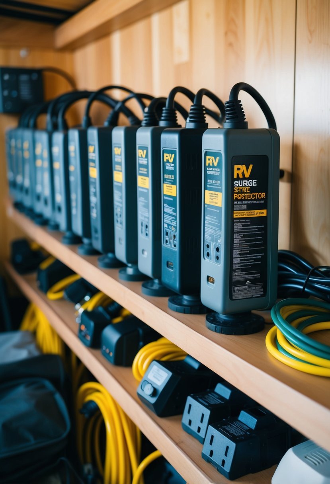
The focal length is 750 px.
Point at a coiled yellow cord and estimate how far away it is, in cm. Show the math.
Pixel: (42, 331)
Opposite edges: (26, 309), (62, 358)
Span in pixels = √((62 - 26)² + (358 - 309)²) = 61 px
Actual span ≈ 15.4 cm
Distance = focal length · actual span / span in pixels = 750 · 15.4 / 61 = 189.3 cm
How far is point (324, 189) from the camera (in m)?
1.081
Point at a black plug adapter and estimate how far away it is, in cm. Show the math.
Pixel: (246, 443)
Opposite edges: (202, 456), (291, 429)
Span in pixels = √((291 - 202)² + (456 - 429)²) = 93 px
Actual span ≈ 12.2 cm
Distance = focal length · actual span / span in pixels = 750 · 12.2 / 93 = 98.4 cm
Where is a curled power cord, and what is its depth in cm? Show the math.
Pixel: (155, 354)
Opposite edges: (131, 367), (177, 346)
Span in pixels = √((177 - 131)² + (367 - 346)²) = 51 px
Actual span ≈ 8.1 cm
Distance = focal length · actual span / span in pixels = 750 · 8.1 / 51 = 119.1 cm
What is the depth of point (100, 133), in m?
1.266
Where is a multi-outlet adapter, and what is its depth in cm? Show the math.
Pixel: (239, 224)
Opposite edges: (235, 332), (245, 84)
Span in pixels = √((245 - 235)² + (332 - 84)²) = 248 px
Actual span ≈ 31.0 cm
Distance = focal length · actual span / span in pixels = 750 · 31.0 / 248 = 93.8 cm
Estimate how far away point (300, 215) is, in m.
1.134
